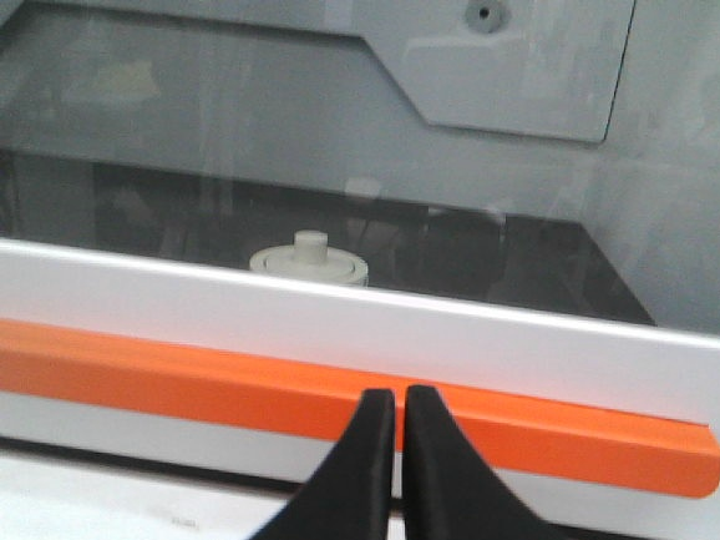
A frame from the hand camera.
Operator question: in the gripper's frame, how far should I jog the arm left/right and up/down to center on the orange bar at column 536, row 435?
Right by 5.7 cm and down by 7.8 cm
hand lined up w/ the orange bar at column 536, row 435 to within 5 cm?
No
